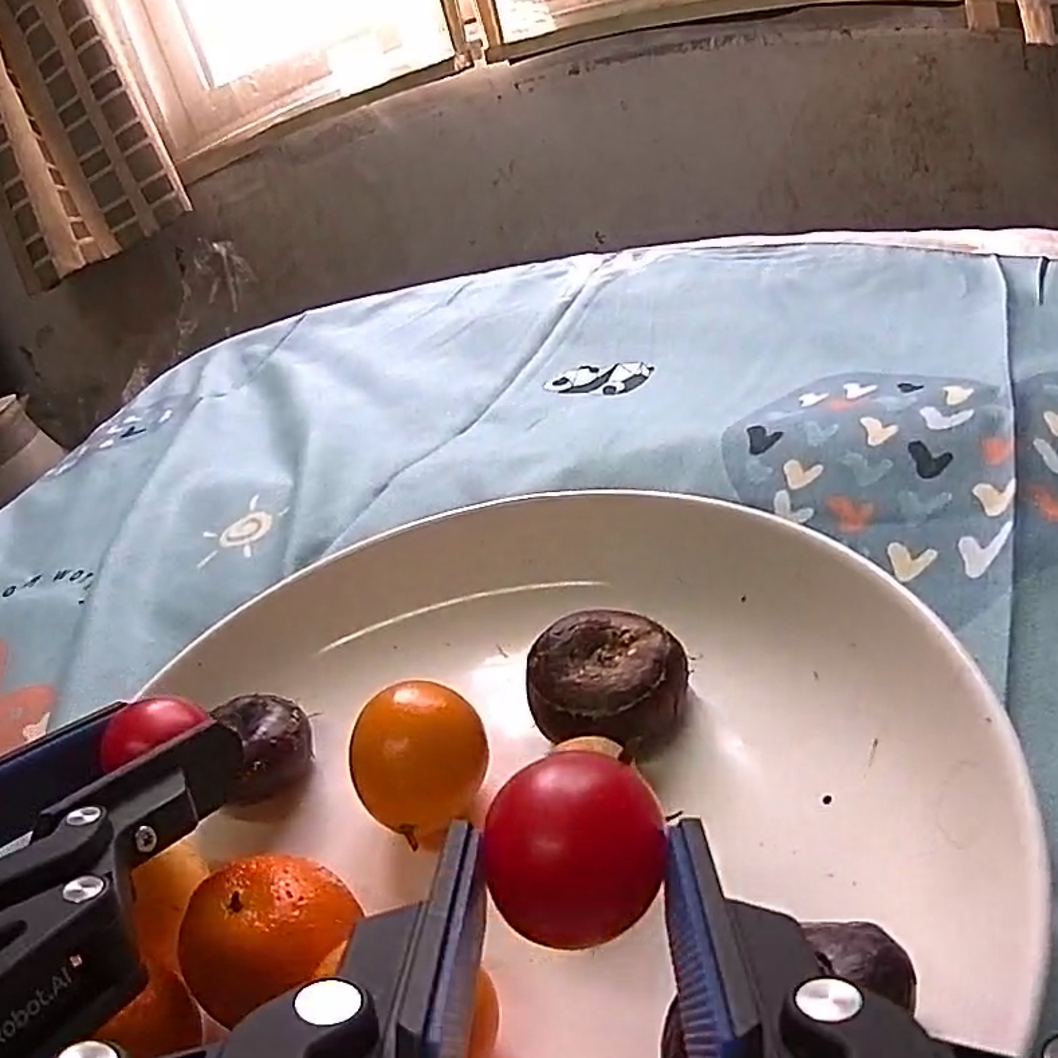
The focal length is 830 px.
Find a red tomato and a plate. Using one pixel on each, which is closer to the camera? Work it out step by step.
Red tomato: at (574, 837), depth: about 11.2 cm
Plate: at (849, 765), depth: about 18.7 cm
Depths: 11.2 < 18.7
Answer: red tomato
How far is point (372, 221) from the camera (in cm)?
96.0
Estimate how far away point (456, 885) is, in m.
0.100
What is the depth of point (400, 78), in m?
0.799
